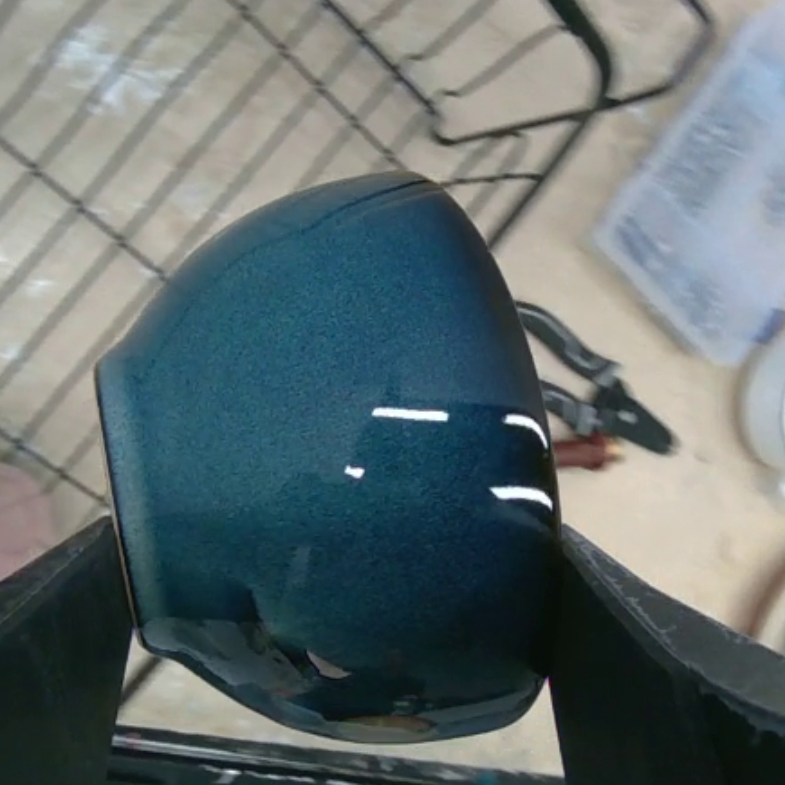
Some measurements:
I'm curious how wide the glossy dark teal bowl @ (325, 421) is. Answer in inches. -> about 2.7 in
